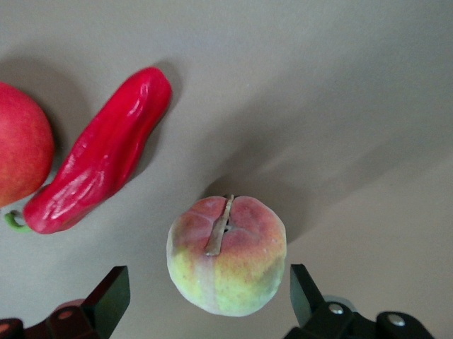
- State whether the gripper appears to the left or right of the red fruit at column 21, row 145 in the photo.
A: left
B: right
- B: right
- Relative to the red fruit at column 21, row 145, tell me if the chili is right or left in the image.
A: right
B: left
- A: right
